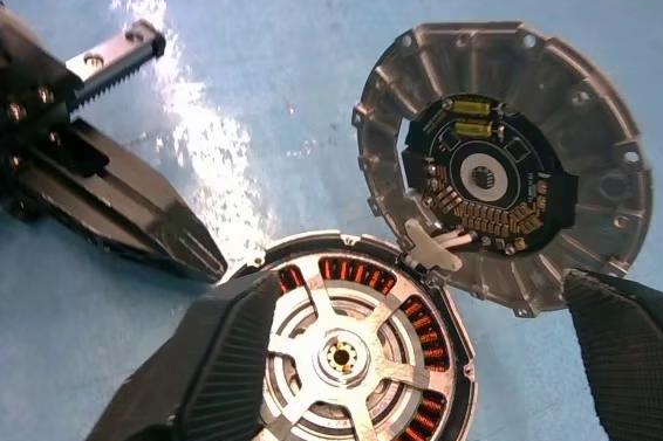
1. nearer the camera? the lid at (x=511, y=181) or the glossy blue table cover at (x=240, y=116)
the lid
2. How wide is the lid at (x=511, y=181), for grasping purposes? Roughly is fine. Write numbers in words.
four inches
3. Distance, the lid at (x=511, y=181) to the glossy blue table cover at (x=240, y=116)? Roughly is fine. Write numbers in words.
six inches
